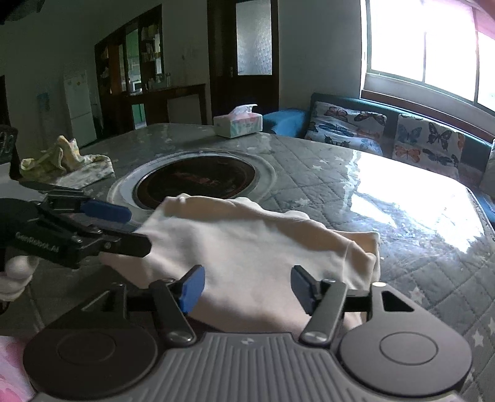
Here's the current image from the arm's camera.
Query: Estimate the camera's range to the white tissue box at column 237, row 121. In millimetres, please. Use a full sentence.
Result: In this image, the depth of the white tissue box at column 237, row 121 is roughly 600 millimetres.
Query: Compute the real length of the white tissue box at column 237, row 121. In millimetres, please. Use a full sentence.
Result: Physically, the white tissue box at column 237, row 121 is about 148 millimetres in length.
